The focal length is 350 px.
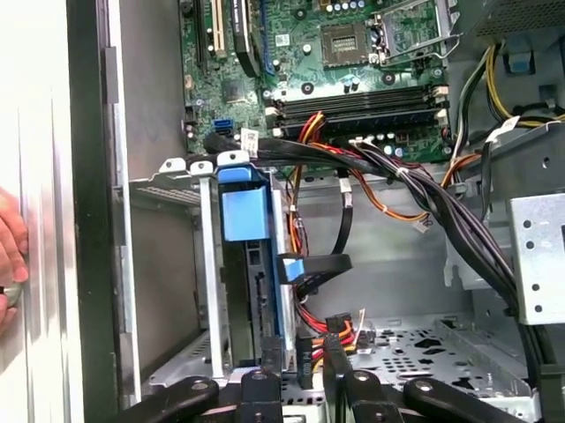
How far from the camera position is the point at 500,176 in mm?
236

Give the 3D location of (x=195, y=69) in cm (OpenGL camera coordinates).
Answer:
(-8.3, 14.3, -34.2)

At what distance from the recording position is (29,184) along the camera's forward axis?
374 millimetres

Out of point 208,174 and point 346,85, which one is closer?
point 208,174

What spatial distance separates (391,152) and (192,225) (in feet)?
0.65

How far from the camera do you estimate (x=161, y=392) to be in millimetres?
101

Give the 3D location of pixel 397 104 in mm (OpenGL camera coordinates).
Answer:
(105, 99, -313)

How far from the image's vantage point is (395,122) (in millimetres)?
305

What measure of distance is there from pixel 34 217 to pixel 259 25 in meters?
0.30

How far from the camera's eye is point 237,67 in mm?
337

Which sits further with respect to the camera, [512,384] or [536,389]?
[512,384]

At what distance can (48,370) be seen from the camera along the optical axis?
36.1 centimetres

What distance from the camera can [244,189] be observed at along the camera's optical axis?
0.631 ft

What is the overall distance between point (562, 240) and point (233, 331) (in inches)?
6.62

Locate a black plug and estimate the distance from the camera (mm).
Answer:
[306,359], 162 mm

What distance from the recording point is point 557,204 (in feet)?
0.54

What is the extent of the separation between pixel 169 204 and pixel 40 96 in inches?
8.89

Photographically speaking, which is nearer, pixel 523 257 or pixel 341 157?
pixel 523 257
